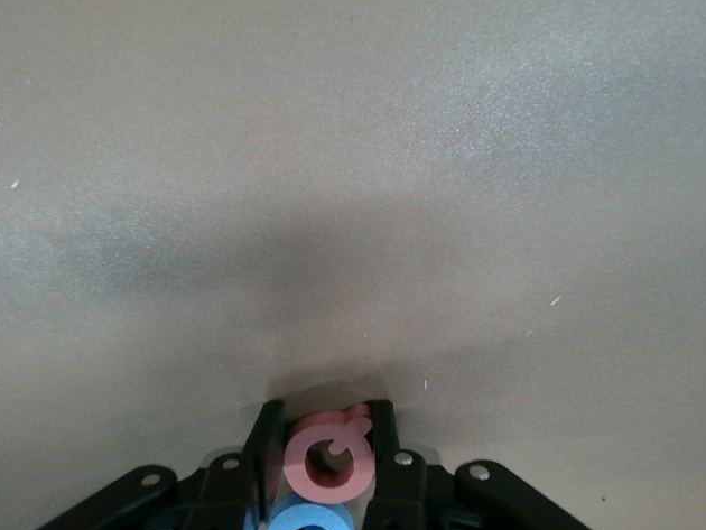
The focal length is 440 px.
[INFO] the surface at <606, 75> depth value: 13.3 centimeters
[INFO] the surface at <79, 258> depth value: 14.8 centimeters
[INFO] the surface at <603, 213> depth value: 14.0 centimeters
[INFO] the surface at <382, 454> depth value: 12.1 centimeters
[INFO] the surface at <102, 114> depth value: 13.9 centimeters
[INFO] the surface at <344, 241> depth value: 14.4 centimeters
